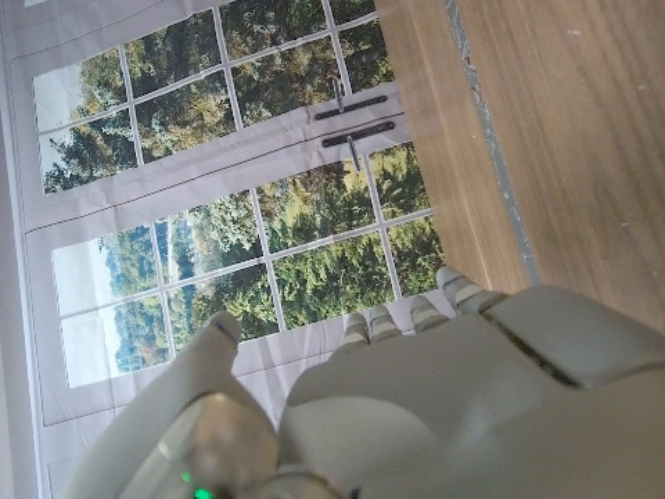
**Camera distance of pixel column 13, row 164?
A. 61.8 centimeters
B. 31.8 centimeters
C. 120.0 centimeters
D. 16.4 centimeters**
A. 61.8 centimeters

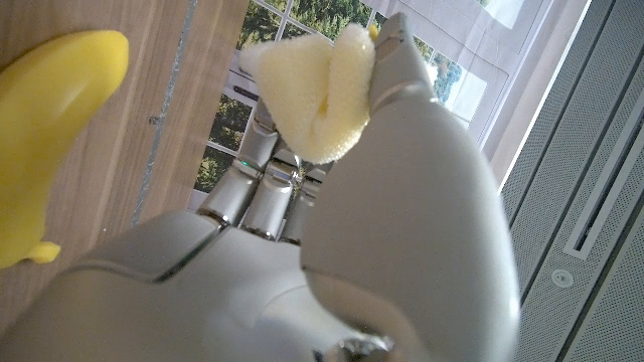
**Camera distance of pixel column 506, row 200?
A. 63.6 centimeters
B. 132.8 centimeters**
B. 132.8 centimeters

